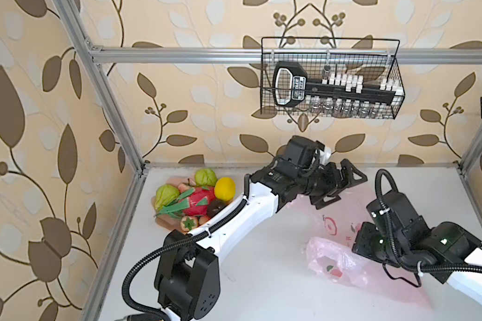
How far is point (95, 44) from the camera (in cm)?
92.6
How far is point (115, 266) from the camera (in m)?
1.00
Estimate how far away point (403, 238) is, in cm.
54.6
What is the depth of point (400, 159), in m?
1.24
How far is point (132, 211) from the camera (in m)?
1.13
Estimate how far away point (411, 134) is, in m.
1.16
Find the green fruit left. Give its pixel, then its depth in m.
(165, 193), 1.039 m
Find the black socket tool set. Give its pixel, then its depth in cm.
(339, 92), 84.5 cm
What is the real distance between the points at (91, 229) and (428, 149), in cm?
111.5
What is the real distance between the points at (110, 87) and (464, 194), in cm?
118.4
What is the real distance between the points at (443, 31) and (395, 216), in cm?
63.0
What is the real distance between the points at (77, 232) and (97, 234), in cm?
8.8
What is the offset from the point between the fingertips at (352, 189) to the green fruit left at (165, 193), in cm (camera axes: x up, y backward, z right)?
-0.6, -20.3, -52.4
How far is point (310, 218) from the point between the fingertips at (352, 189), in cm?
19.8
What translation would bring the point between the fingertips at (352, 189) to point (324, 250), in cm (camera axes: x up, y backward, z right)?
-13.0, 13.7, -8.6
